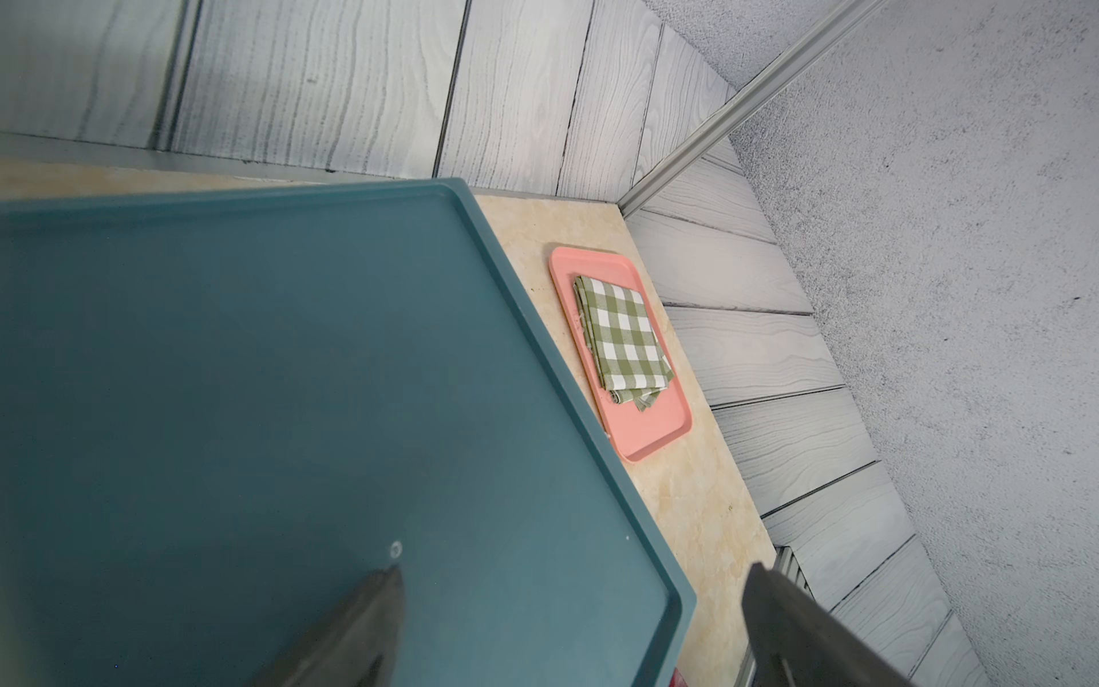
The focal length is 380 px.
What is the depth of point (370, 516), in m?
0.102
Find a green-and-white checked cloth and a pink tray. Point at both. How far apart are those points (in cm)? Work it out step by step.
Green-and-white checked cloth: at (631, 363), depth ≈ 57.4 cm
Pink tray: at (639, 433), depth ≈ 55.0 cm
Gap in the image plane ≈ 9.2 cm
Depth gap = 57.4 - 55.0 = 2.4 cm
Straight-line distance = sqrt(gap in the image plane^2 + depth gap^2) = sqrt(9.2^2 + 2.4^2) = 9.5 cm
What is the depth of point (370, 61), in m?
0.316
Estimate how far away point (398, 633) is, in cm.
9.1
